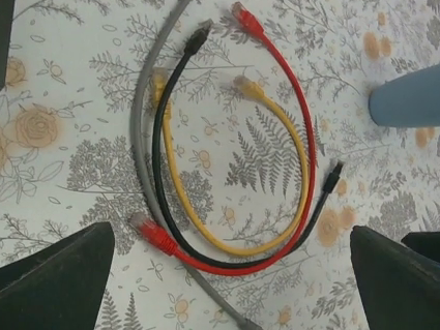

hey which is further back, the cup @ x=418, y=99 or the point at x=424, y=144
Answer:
It's the point at x=424, y=144.
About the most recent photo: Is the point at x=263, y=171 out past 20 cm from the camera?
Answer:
Yep
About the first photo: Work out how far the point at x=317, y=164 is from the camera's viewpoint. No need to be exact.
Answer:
I'd say 47 cm.
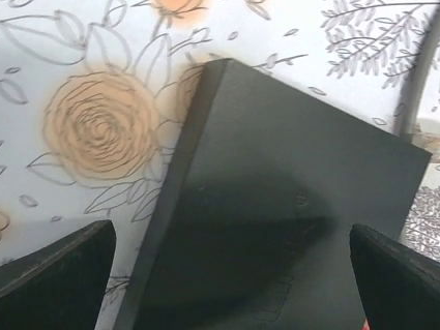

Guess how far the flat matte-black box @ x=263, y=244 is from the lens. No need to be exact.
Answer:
I'd estimate 15 cm.
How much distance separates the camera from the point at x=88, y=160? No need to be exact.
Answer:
I'd estimate 15 cm.
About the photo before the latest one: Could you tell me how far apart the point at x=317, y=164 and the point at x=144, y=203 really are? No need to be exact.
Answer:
They're about 23 cm apart.
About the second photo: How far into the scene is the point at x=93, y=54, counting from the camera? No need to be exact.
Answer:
Depth: 14 cm.
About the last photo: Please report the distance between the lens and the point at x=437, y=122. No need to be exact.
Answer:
It's 20 cm away.
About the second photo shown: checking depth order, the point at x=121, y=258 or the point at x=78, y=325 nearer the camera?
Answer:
The point at x=78, y=325 is nearer the lens.
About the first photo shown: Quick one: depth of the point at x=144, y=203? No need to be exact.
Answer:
Roughly 33 cm from the viewpoint.
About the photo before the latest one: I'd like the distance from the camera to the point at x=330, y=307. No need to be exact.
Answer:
Roughly 47 cm from the viewpoint.
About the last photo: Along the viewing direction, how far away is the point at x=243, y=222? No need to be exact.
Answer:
Approximately 14 cm.
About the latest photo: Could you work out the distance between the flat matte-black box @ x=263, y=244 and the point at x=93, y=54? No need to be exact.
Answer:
It's about 9 cm.
